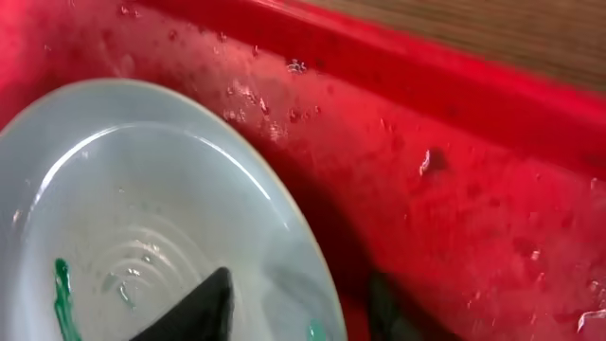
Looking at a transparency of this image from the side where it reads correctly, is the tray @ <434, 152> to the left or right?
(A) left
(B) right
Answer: (B) right
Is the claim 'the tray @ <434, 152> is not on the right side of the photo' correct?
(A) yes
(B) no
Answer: (B) no
